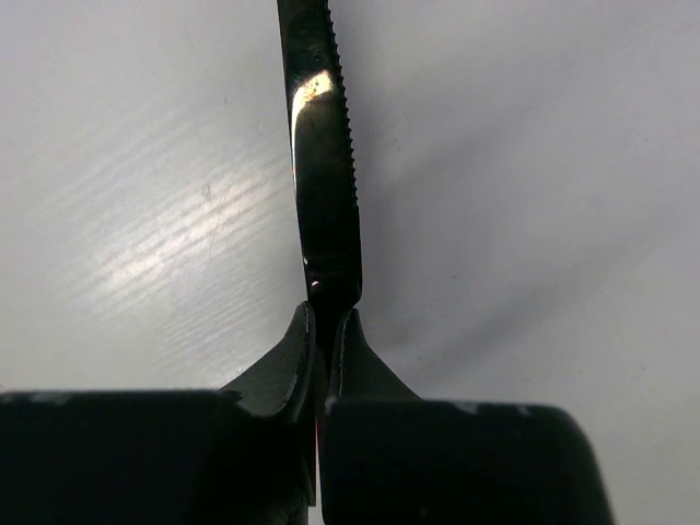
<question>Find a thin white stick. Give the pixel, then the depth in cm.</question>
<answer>no thin white stick in view</answer>
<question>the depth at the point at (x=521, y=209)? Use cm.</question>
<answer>16.2 cm</answer>
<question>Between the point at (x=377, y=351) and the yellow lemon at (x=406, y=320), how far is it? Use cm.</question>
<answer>yellow lemon not visible</answer>
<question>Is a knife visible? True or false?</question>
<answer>true</answer>
